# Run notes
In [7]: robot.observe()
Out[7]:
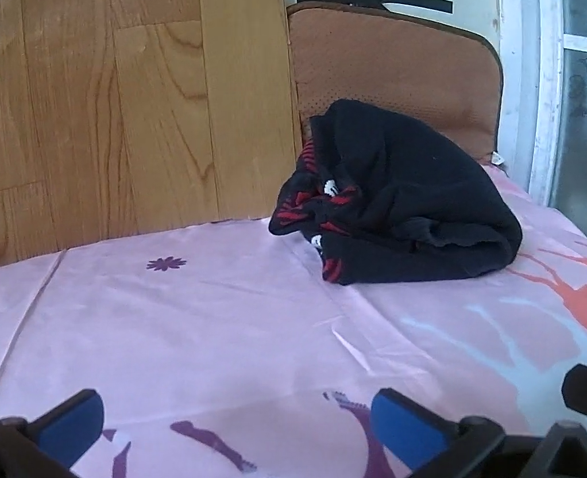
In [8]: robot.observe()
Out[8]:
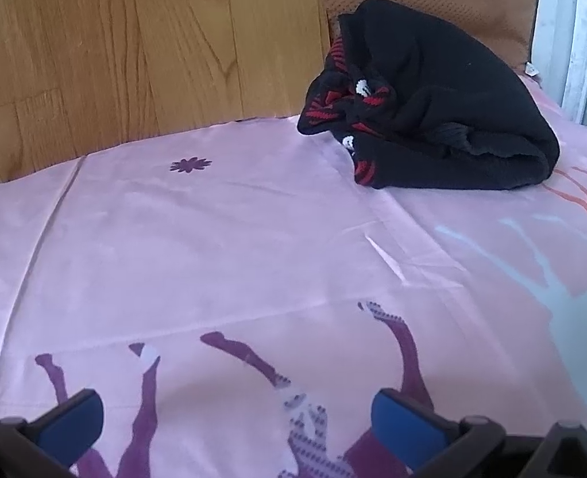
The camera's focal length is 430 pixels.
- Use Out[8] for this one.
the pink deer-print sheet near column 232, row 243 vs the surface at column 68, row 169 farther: the surface at column 68, row 169
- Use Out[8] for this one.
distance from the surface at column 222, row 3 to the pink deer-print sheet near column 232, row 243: 10.0 inches
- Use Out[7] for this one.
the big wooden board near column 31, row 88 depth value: 13.3 inches
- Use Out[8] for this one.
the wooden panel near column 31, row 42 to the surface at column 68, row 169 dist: 5.2 inches
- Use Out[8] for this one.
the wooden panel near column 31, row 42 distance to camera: 12.3 inches
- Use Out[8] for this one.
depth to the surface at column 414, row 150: 11.2 inches
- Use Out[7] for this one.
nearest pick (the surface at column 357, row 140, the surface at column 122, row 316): the surface at column 122, row 316
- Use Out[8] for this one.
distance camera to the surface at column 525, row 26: 18.8 inches
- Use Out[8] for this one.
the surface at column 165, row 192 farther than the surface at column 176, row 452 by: 6.3 inches
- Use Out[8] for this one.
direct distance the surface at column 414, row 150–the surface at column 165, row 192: 7.0 inches
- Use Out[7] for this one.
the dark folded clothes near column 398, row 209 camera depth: 12.4 inches
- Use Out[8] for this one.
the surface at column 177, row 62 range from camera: 14.8 inches
